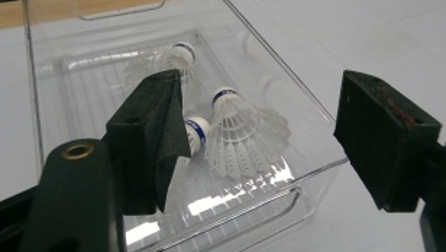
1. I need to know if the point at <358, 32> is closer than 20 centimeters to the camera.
No.
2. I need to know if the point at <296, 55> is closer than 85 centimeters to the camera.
Yes.
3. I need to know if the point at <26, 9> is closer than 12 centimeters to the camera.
No.
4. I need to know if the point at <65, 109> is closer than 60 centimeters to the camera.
Yes.
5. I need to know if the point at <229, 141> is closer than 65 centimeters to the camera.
Yes.
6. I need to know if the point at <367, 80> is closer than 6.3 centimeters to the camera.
No.
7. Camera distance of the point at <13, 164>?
It's 24.8 centimeters away.
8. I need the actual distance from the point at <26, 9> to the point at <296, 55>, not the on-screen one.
roughly 25.4 centimeters
